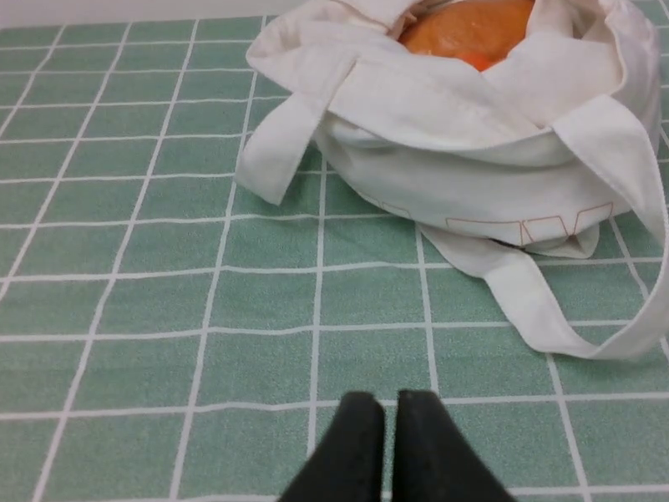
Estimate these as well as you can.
<question>Which of the spot at pixel 168,192 and the spot at pixel 590,178 is at the greater distance from the camera?</question>
<answer>the spot at pixel 168,192</answer>
<question>Give a pixel on the bag, and its distance along the optical axis in centimetres.</question>
<answer>486,142, 29.2 centimetres</answer>
<question>Which is nearest the camera out of the spot at pixel 647,433 and the spot at pixel 389,251?</question>
<answer>the spot at pixel 647,433</answer>
